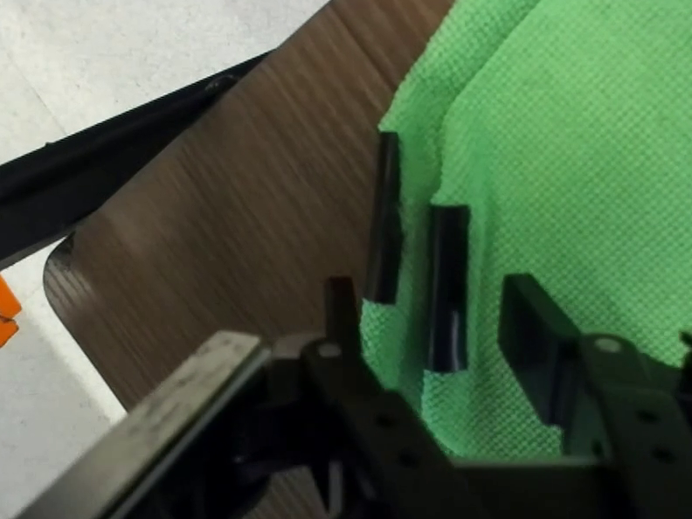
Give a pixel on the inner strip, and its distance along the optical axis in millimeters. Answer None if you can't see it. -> (449, 293), 176 millimeters
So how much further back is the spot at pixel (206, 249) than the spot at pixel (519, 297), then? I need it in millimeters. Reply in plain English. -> The depth of the spot at pixel (206, 249) exceeds that of the spot at pixel (519, 297) by 51 millimeters.
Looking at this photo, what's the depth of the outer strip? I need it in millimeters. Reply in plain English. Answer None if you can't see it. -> The distance between the lens and the outer strip is 180 millimeters.
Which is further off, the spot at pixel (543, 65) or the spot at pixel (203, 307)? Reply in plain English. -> Depth comparison of the spot at pixel (543, 65) and the spot at pixel (203, 307): the farther is the spot at pixel (203, 307).
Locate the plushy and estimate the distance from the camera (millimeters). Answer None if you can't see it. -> None
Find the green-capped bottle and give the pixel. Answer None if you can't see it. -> None
